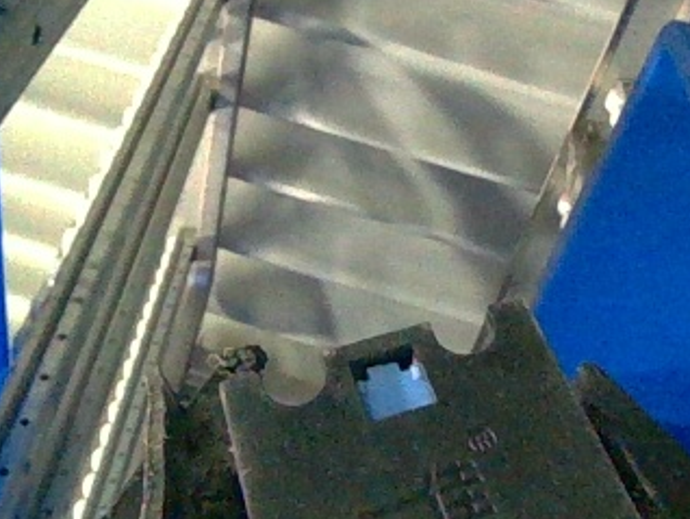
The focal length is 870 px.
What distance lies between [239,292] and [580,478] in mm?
1491

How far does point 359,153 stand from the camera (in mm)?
1321

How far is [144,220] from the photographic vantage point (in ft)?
3.015

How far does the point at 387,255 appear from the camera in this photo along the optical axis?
56.46 inches

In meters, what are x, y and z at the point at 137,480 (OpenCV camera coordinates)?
(-0.018, 0.019, 0.078)

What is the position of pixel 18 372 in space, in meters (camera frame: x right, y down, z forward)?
(-0.239, 0.082, 0.639)

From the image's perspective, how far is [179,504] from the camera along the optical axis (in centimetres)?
7.4

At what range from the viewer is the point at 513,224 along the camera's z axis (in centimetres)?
134.8

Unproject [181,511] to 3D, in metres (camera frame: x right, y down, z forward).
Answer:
(-0.014, 0.021, 0.074)

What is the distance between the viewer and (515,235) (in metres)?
1.362

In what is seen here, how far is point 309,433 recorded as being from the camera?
0.083m

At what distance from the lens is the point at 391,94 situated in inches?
49.10

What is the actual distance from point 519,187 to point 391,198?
0.200 metres

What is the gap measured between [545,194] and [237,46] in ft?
1.664

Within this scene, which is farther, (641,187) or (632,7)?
(632,7)

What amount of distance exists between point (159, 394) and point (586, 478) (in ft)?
0.138

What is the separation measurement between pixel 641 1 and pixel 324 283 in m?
0.697

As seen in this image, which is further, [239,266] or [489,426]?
[239,266]

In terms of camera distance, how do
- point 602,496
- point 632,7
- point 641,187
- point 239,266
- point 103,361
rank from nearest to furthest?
point 602,496 → point 641,187 → point 103,361 → point 632,7 → point 239,266

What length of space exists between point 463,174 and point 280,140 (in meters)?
0.285

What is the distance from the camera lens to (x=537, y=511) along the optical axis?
77 mm

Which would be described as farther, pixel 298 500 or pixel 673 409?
pixel 673 409

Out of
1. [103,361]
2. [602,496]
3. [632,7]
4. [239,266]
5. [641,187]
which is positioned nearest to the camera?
[602,496]
